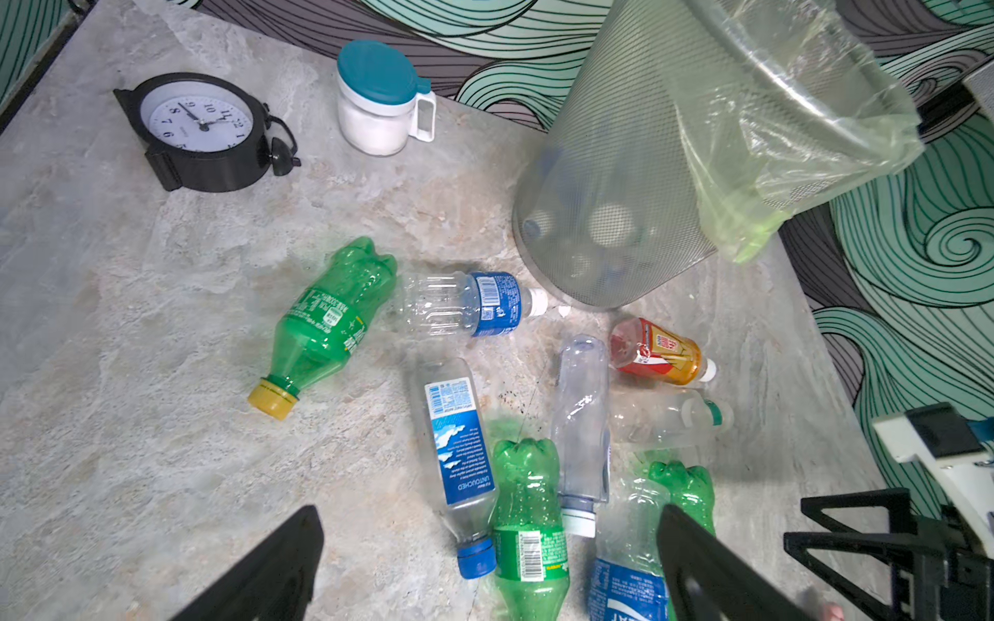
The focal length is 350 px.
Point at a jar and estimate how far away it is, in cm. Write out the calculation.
Position in the image: (381, 87)
Edges: (338, 98), (435, 98)
Size in pixels = 435 - 338 = 97 px
True size ≈ 10.7 cm
Depth = focal length · true size / size in pixels = 350 · 10.7 / 97 = 38.6 cm
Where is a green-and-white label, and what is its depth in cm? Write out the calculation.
Position in the image: (529, 550)
Edges: (496, 555), (566, 553)
Size in pixels = √((566 - 496)² + (555 - 553)²) = 70 px
True size ≈ 5.6 cm
Depth = focal length · true size / size in pixels = 350 · 5.6 / 70 = 28.0 cm
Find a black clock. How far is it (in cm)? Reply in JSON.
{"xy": [202, 123], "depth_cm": 33.2}
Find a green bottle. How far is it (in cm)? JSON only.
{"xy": [322, 326], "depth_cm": 27.7}
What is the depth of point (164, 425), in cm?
26.7
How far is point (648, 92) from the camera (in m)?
0.256
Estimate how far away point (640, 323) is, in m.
0.412
